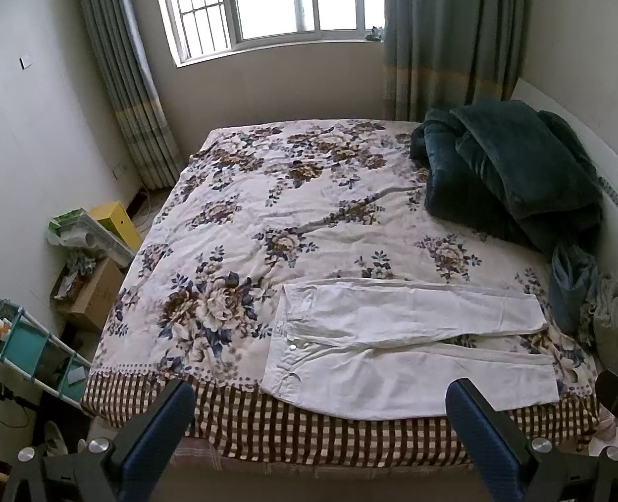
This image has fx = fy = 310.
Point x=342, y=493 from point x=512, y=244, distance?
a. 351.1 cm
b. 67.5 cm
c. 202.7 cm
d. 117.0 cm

d.

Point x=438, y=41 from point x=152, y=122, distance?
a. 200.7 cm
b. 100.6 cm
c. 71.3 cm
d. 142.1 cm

a.

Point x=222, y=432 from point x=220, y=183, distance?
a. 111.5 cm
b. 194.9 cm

a.

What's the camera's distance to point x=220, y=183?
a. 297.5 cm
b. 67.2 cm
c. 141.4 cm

c.

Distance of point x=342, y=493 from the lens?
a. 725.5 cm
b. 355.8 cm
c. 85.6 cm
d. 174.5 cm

c.

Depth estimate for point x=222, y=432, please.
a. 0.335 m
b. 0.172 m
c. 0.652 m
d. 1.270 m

c.

